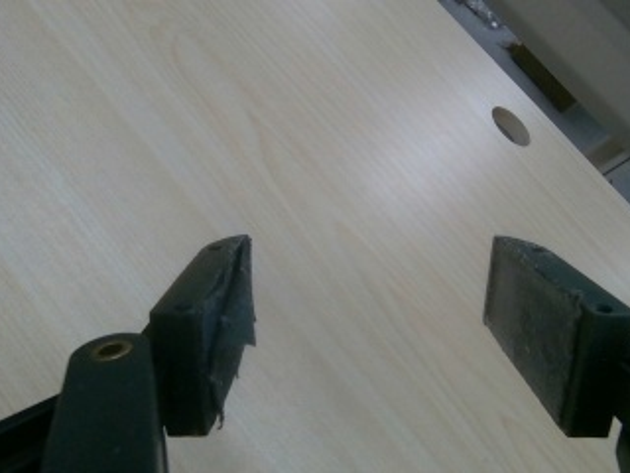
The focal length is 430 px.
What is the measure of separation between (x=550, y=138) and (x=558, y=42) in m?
0.524

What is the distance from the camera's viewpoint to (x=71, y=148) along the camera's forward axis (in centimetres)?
20.4

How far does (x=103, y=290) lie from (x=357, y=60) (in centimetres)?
26.5

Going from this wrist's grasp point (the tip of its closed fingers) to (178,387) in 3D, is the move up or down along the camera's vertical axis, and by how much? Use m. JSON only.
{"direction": "down", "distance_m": 0.019}

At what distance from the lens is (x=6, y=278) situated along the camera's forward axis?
6.58 inches

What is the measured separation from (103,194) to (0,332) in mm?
71

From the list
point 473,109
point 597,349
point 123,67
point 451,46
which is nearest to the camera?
point 597,349

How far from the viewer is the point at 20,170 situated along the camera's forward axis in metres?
0.189

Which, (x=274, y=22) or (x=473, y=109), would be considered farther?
(x=473, y=109)

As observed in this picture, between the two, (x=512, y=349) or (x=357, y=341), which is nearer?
(x=512, y=349)

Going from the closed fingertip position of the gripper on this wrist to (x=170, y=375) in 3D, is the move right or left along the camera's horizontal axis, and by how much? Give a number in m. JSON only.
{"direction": "left", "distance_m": 0.037}

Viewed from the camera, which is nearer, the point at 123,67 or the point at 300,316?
the point at 300,316

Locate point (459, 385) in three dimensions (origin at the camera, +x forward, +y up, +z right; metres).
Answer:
(0.236, -0.083, 0.081)

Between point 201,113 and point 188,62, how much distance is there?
0.132ft

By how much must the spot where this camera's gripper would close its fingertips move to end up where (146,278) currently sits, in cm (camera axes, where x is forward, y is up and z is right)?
(7.8, -1.2, -8.6)

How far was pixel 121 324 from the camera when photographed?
17.6 cm

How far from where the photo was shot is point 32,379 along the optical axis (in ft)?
0.509

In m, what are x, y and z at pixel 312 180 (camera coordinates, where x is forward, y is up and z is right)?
(0.262, 0.034, -0.001)

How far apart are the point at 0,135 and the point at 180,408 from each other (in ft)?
0.601

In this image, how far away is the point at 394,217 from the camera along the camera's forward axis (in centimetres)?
27.8

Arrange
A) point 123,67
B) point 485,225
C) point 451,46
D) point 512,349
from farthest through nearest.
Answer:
point 451,46 > point 485,225 > point 123,67 > point 512,349

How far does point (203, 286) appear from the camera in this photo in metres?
0.077

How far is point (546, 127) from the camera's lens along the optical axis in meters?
0.447

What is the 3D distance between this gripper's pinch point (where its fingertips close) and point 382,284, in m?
0.139

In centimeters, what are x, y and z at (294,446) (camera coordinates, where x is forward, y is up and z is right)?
(18.3, -9.0, -0.9)

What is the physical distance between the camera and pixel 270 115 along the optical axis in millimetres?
272
